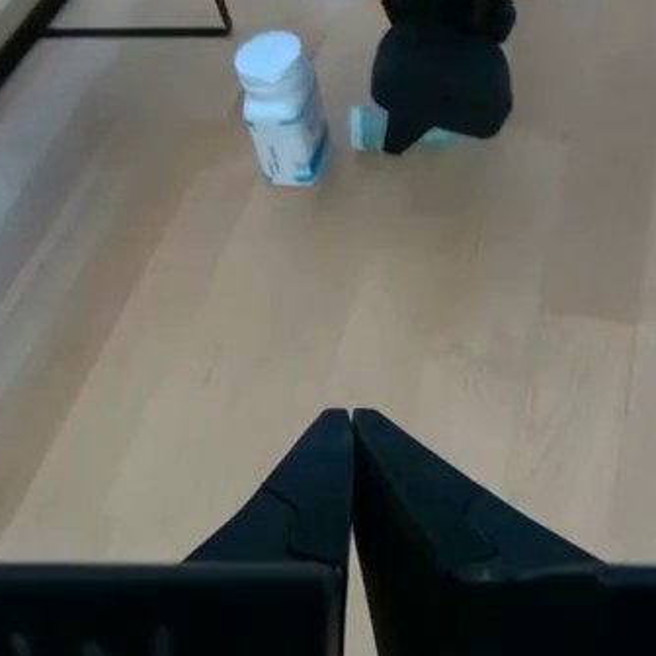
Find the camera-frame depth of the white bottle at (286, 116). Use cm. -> The camera is separated from the white bottle at (286, 116) by 36.2 centimetres.
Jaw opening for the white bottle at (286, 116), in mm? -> The white bottle at (286, 116) has a width of 46 millimetres.
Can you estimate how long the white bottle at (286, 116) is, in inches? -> Lengthwise, the white bottle at (286, 116) comes in at around 3.6 inches.
